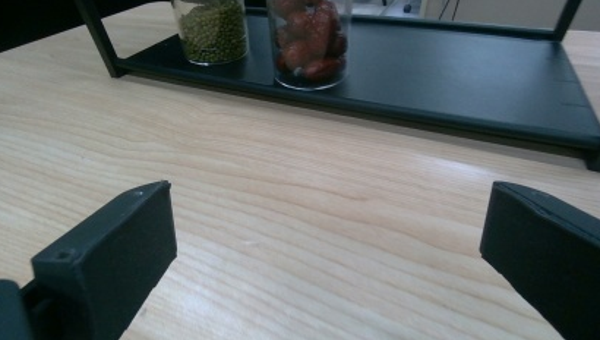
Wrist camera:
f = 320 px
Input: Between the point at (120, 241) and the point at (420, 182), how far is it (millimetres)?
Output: 156
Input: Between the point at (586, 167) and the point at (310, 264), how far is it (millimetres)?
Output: 172
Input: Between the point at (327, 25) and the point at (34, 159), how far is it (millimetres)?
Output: 221
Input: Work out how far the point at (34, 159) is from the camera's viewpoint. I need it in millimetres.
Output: 214
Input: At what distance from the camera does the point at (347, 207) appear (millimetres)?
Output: 168
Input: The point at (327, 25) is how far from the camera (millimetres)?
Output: 227
